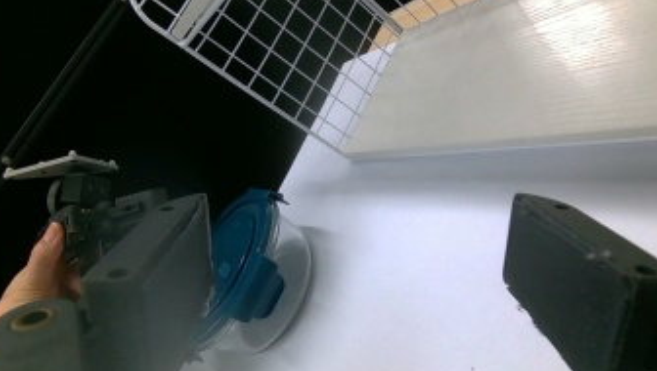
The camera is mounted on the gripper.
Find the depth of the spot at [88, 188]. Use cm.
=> 39.8
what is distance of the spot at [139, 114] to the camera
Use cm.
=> 117.3
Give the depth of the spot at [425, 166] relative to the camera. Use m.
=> 0.322
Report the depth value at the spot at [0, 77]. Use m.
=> 1.014
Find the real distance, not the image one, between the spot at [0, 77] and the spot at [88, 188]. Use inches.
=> 34.7
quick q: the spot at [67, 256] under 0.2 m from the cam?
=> no
